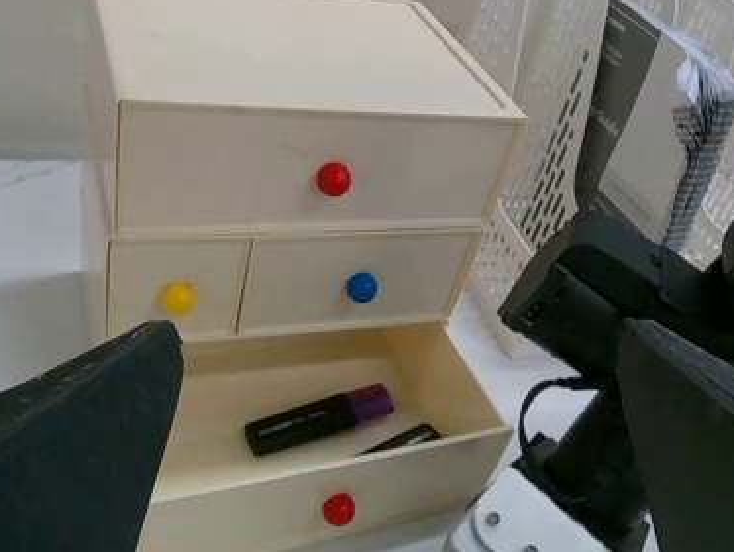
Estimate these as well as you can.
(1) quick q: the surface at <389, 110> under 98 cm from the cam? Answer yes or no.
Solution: Yes
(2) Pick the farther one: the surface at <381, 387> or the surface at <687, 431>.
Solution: The surface at <381, 387>
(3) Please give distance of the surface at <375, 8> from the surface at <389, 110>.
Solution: 15.3 cm
